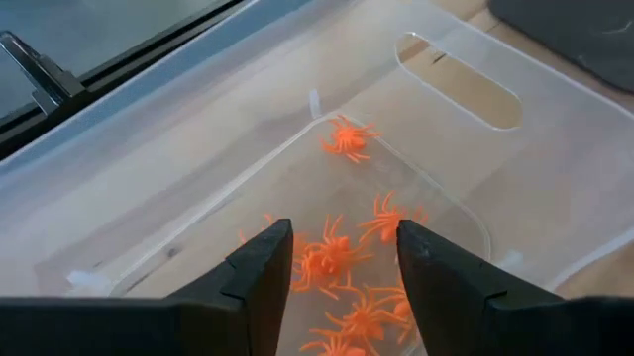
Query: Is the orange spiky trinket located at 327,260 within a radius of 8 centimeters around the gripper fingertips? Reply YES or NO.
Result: YES
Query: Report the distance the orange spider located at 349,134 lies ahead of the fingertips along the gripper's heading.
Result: roughly 9.2 centimeters
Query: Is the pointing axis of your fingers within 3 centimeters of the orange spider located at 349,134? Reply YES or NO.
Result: YES
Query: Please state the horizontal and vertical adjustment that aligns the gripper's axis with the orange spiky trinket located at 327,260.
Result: left: 0.6 centimeters, down: 3.5 centimeters
